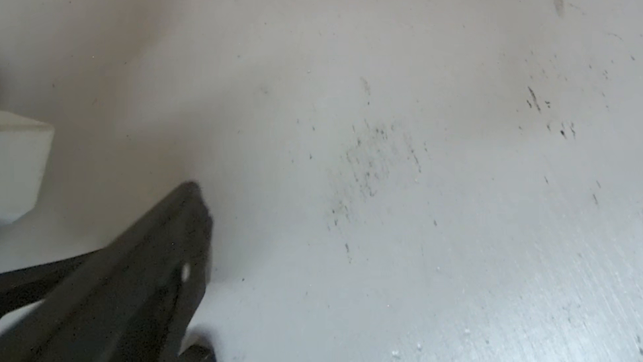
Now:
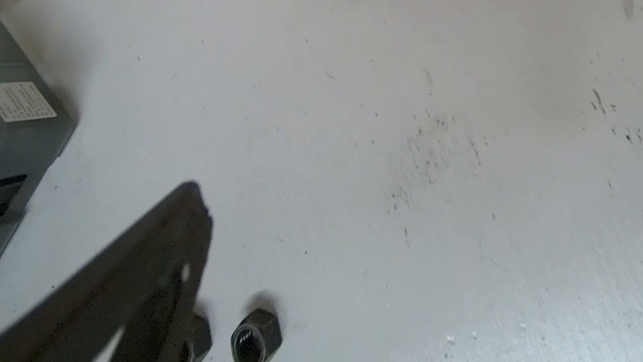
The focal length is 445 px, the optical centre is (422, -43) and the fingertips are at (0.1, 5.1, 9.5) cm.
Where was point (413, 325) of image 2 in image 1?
[356, 344]
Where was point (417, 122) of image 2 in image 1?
[355, 133]
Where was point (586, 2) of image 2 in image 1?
[520, 2]
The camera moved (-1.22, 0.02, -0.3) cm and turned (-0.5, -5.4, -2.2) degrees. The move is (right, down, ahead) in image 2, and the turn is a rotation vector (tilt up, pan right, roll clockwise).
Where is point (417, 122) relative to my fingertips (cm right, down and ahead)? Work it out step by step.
Match in image 1: (355, 133)
Lens distortion: small
With the camera's turn undone = (355, 133) rotated by (0.5, 5.4, 2.2) degrees = (391, 125)
Shift in x = 391 - 417 = -26 px
Pixels from centre = 391 - 422 = -31 px
Depth = (focal length × move right - pixels from centre × move ahead) / shift = (445 × (-1.22) - (-31) × (-0.3)) / (-26) = (-542.9 - 9.3) / (-26) = -552.2 / (-26) = 21.2 cm
Right of the camera ≈ -0.3 cm
Down from the camera ≈ 7.4 cm
From the fingertips = (right, down, depth) - fingertips = (-0.3, 7.4, 21.2) - (0.1, 5.1, 9.5) = (-0.4, 2.3, 11.7) cm
Would closing now pinch that exact spot? no
